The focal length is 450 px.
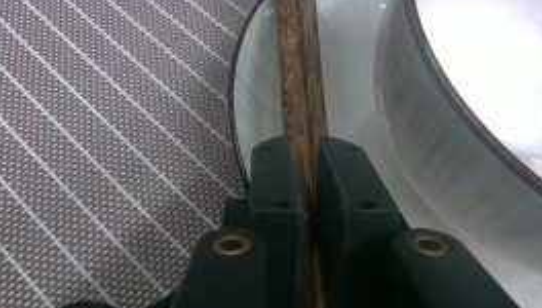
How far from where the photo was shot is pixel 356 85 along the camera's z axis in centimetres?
16.8

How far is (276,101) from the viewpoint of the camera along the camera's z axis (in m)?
0.144

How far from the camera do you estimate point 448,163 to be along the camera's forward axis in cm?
9.7

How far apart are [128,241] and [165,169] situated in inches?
1.07

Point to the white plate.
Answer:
[269,46]

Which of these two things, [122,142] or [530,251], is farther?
[122,142]

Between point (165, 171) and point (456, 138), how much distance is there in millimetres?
95

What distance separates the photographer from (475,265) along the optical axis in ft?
0.219

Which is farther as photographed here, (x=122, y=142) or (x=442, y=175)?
(x=122, y=142)

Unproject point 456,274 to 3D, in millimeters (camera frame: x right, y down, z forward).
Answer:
(27, 18, 65)

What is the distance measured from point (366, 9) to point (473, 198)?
0.107m

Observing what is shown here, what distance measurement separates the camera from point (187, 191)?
14.8 cm

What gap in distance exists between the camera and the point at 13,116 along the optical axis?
153 millimetres

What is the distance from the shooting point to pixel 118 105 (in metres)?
0.160

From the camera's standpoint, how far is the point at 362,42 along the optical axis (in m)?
0.176

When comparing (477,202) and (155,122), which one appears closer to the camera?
(477,202)

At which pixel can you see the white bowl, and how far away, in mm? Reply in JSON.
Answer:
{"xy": [485, 89], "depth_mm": 141}

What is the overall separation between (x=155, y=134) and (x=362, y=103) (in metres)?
0.076

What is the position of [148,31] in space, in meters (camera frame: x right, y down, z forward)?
(-0.049, -0.049, 0.178)
